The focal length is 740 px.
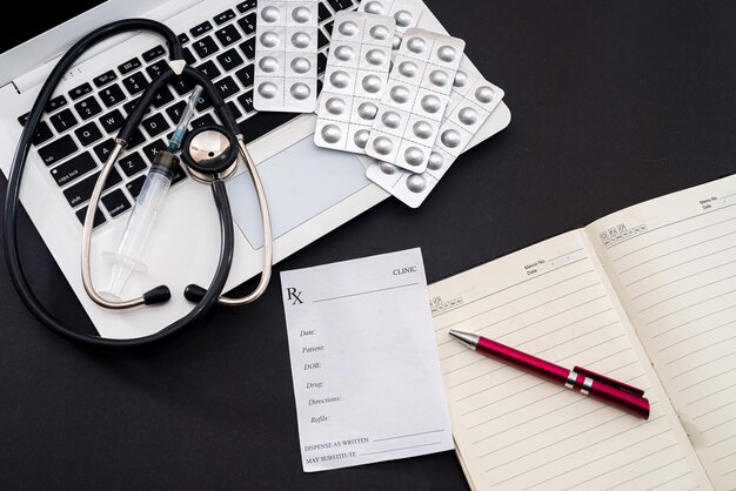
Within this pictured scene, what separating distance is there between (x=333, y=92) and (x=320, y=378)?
0.27 meters

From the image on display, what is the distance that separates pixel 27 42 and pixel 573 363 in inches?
22.5

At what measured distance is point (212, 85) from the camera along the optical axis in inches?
27.1

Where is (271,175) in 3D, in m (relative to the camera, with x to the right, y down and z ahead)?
(-0.09, -0.07, 0.70)

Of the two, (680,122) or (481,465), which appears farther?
(680,122)

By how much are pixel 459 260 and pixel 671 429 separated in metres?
0.24

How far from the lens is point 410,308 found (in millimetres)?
684

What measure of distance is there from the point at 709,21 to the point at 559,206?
28cm

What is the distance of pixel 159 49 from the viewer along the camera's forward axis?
2.34 ft

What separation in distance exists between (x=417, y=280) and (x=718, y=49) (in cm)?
42

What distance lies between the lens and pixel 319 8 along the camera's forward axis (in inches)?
29.3

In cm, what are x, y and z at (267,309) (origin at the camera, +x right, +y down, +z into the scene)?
(-9, 6, 68)

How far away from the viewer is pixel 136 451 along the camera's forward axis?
0.64m

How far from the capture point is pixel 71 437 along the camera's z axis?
644 mm

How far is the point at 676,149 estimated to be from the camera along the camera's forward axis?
75 cm

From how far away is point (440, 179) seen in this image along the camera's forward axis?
71 cm

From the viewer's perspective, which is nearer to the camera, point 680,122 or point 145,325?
point 145,325

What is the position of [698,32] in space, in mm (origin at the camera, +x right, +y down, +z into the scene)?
(354, -228, 794)

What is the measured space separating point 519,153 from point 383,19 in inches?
7.4

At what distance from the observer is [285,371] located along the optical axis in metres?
0.67
